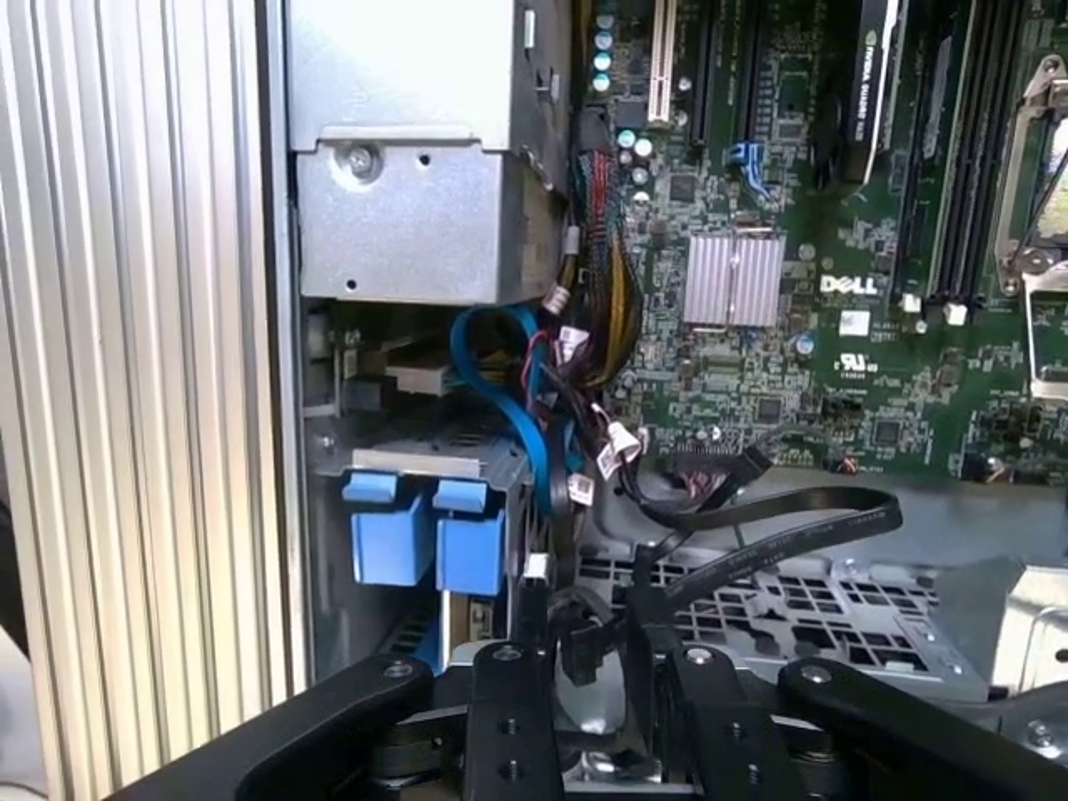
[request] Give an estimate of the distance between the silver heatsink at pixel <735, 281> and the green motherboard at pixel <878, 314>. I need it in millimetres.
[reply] 71 mm
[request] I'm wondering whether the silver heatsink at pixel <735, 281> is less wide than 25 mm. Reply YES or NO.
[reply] NO
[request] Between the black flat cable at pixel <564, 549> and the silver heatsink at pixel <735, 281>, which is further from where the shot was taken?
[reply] the silver heatsink
